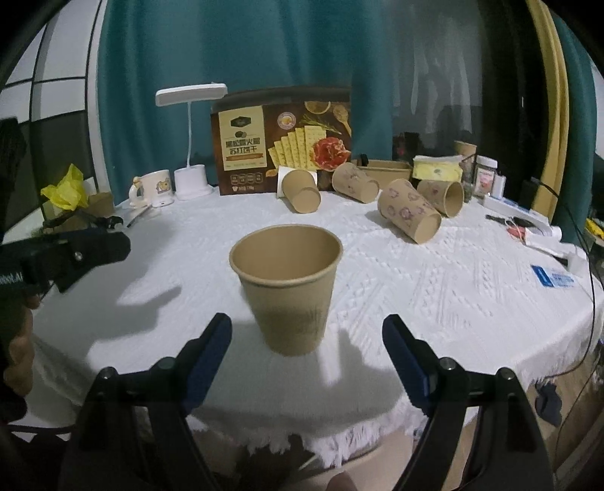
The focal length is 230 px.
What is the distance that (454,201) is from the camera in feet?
1.282

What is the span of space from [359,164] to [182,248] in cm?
48.9

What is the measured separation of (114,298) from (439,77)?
1.594 metres

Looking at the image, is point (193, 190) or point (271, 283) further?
point (193, 190)

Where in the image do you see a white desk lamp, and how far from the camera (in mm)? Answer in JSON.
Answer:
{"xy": [191, 94], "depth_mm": 358}

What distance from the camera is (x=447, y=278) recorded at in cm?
23.8

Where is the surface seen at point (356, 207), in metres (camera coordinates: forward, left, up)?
(0.438, -0.100, 0.089)

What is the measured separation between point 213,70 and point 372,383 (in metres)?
0.752

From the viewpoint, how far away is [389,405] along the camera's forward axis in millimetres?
128

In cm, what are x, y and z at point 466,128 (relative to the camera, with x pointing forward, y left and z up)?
(97.5, -95.9, 74.0)

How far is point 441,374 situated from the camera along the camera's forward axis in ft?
0.206

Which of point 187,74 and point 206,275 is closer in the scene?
point 206,275

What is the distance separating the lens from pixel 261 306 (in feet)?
0.465

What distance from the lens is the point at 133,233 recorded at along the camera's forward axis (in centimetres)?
38.4

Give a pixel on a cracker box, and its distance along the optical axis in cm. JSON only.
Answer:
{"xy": [281, 140], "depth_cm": 48.1}

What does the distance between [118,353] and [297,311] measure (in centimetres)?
18.9

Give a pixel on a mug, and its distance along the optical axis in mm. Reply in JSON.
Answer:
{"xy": [157, 187], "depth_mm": 519}

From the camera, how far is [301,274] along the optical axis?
0.620 feet

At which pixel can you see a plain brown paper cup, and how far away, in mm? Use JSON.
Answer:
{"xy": [289, 291], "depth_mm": 127}

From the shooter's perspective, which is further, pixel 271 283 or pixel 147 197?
pixel 147 197

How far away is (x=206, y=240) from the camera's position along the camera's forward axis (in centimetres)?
34.4

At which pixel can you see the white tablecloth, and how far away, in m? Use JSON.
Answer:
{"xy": [415, 287], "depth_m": 0.231}
